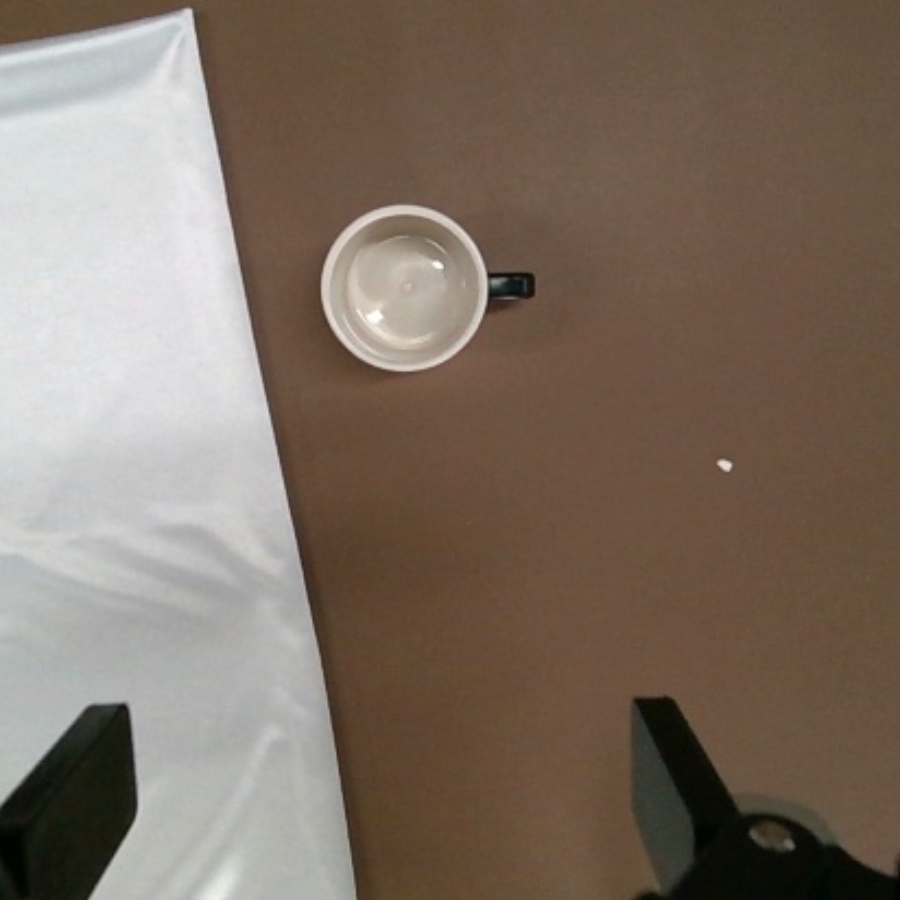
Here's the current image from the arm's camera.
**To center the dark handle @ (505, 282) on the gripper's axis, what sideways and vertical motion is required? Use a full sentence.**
Aligning the claw with the dark handle @ (505, 282) in the gripper's own frame takes 5.3 centimetres right and 9.2 centimetres up.

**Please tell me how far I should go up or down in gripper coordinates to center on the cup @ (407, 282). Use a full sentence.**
The up/down offset of the cup @ (407, 282) from the tool axis, in the tool frame, is 9.4 centimetres up.

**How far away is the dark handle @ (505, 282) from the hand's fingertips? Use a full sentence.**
The gap between the jaw tips and the dark handle @ (505, 282) is about 36.5 centimetres.

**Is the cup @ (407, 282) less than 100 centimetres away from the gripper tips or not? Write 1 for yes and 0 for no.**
1

